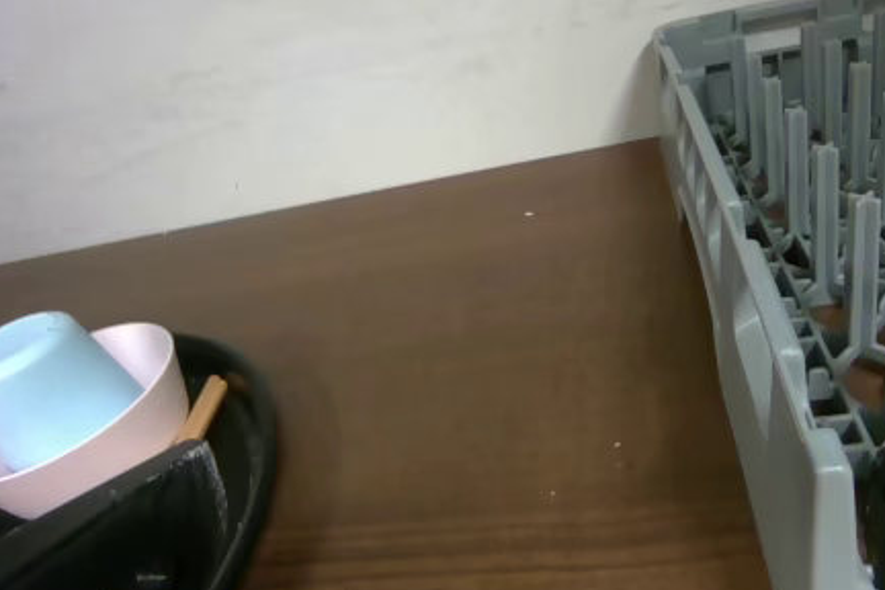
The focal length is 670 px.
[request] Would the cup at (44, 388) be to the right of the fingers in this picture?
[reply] no
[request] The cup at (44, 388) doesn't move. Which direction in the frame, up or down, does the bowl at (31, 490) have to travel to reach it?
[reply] up
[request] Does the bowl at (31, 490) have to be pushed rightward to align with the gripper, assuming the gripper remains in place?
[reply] yes
